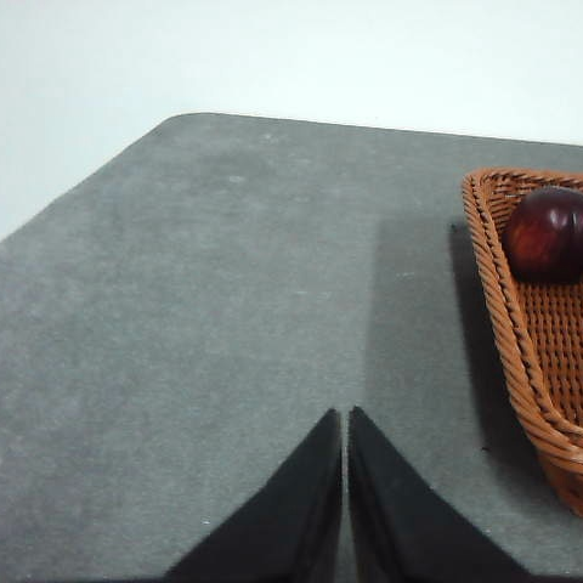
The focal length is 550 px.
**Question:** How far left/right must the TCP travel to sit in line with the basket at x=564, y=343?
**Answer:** Best guess: 129 millimetres right.

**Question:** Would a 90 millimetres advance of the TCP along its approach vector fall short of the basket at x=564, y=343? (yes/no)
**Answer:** Yes.

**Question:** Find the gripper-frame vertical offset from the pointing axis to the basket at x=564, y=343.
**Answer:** Shift 73 millimetres down.

